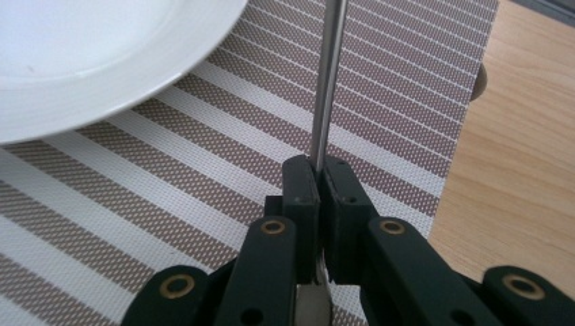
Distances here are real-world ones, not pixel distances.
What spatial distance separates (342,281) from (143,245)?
89mm

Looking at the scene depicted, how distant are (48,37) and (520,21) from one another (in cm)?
29.1

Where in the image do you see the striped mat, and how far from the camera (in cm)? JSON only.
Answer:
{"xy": [168, 204], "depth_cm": 13.3}

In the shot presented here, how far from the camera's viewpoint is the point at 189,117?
5.90 inches

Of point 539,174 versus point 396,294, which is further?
point 539,174

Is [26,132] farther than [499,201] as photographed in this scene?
No

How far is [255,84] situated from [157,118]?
0.054 metres

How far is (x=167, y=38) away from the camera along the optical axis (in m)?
0.132

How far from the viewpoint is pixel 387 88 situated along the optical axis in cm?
16.8

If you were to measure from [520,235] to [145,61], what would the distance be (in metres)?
0.191

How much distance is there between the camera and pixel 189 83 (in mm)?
157

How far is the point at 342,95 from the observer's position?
0.537ft

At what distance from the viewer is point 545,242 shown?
14.3 cm

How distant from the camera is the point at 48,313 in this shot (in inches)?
4.47

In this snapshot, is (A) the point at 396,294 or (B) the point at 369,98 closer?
(A) the point at 396,294

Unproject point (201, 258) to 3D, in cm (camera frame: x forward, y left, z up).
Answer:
(12.6, 3.7, -4.1)

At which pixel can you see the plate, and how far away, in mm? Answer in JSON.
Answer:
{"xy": [87, 61], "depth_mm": 152}

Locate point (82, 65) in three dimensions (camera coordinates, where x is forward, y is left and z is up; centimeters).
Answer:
(15.0, 10.5, 5.0)

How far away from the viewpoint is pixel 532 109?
173mm
